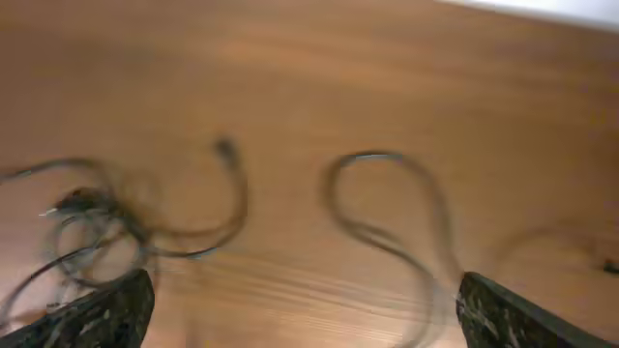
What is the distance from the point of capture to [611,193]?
0.42 metres

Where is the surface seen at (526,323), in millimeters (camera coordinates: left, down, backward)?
(-47, 32, -66)

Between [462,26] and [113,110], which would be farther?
[462,26]

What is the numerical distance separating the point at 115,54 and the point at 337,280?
0.41 m

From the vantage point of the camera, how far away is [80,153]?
1.276ft

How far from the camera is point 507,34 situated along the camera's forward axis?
0.45 metres

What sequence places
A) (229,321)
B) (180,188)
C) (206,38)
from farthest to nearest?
1. (206,38)
2. (180,188)
3. (229,321)

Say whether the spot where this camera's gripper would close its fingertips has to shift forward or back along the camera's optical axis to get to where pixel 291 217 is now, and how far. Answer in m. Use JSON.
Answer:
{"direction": "forward", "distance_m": 0.293}

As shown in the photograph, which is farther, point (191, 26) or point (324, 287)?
point (191, 26)

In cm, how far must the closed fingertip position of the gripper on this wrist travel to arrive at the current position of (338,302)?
30.5

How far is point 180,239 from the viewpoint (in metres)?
0.38

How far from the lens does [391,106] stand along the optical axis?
0.42 m

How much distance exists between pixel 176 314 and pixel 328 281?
181mm

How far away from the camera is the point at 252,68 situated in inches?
16.56

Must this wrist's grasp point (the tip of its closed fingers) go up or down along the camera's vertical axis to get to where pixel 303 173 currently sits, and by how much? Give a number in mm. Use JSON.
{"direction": "up", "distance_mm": 34}

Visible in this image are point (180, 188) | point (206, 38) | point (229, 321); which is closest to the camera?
point (229, 321)

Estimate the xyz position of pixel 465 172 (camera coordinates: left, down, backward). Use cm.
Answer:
(-20.9, -0.1, -41.0)

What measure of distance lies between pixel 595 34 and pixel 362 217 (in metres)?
0.44

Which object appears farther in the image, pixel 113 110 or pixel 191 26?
pixel 191 26

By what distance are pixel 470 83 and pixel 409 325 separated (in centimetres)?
32.9

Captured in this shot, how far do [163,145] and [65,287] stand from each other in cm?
19.9

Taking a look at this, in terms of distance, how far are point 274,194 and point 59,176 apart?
265mm

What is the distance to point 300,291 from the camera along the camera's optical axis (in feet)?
1.22

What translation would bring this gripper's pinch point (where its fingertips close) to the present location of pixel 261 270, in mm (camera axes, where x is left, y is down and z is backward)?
(54, 81, -280)

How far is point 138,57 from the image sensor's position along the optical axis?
415 millimetres

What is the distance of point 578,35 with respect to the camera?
45.5cm

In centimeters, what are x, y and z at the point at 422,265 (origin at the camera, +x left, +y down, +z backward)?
(-14.2, 11.4, -38.6)
